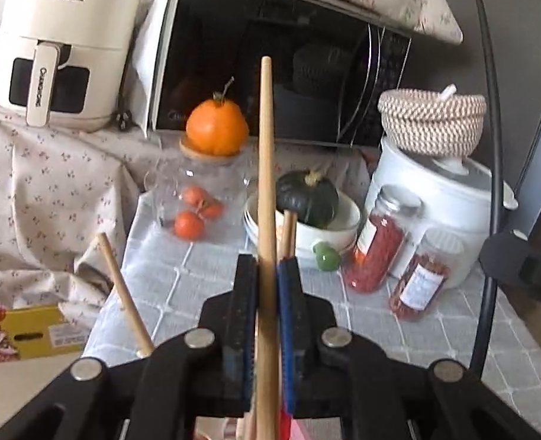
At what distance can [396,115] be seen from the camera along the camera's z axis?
1.570 ft

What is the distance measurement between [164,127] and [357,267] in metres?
0.340

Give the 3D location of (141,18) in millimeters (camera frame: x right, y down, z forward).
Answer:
(-221, -337, 523)

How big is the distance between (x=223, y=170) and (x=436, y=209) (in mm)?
294

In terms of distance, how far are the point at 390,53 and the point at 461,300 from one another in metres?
0.452

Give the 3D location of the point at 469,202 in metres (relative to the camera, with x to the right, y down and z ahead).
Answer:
(0.264, -0.017, 0.434)

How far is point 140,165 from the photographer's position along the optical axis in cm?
53.8

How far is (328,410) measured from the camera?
7.0cm

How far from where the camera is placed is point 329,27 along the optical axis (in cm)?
52.9

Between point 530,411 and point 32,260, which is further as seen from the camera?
point 32,260

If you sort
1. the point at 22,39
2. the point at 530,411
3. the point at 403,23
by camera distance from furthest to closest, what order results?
the point at 403,23
the point at 22,39
the point at 530,411

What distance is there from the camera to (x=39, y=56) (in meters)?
0.371

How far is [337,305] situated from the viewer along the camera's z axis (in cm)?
45.9

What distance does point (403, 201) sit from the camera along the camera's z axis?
43.5cm

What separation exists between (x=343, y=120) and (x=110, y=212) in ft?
1.438

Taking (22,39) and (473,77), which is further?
(473,77)

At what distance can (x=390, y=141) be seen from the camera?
54.0 cm
